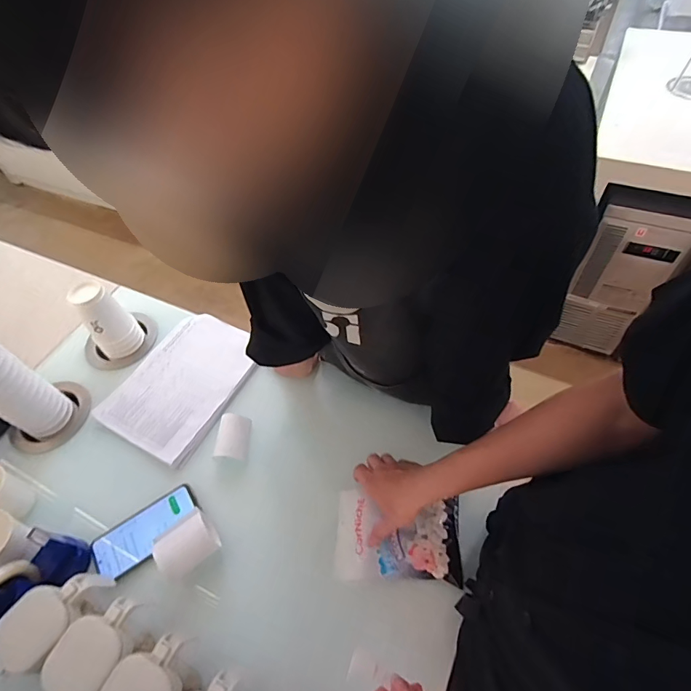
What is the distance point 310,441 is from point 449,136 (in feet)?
1.885

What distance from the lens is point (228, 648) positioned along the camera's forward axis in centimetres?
64.7

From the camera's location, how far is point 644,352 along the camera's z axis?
385mm

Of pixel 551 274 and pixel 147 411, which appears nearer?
pixel 551 274

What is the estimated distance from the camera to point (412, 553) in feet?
1.975

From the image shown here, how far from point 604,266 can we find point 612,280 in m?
0.059

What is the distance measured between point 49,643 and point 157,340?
0.537 meters

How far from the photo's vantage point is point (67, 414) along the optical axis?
0.807 m

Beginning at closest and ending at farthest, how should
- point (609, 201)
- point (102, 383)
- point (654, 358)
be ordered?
point (654, 358) → point (102, 383) → point (609, 201)

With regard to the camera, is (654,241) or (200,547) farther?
(654,241)

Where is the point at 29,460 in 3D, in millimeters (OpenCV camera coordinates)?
(-574, 208, 774)

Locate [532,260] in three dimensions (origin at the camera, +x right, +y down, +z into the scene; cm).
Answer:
(19.3, -8.9, 44.2)

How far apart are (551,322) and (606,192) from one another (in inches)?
37.12

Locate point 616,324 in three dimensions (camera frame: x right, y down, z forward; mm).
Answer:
(938, -72, 1475)

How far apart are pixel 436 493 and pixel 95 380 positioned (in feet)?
2.347

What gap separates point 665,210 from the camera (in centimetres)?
114.4

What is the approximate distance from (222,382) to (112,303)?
0.846 ft

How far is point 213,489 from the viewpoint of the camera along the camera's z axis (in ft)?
2.391

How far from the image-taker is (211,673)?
2.025ft

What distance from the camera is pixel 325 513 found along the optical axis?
2.580 ft

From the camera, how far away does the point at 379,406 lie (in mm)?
817

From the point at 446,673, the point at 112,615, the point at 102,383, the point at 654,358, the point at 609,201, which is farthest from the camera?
the point at 609,201

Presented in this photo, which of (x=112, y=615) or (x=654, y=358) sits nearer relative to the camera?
(x=654, y=358)
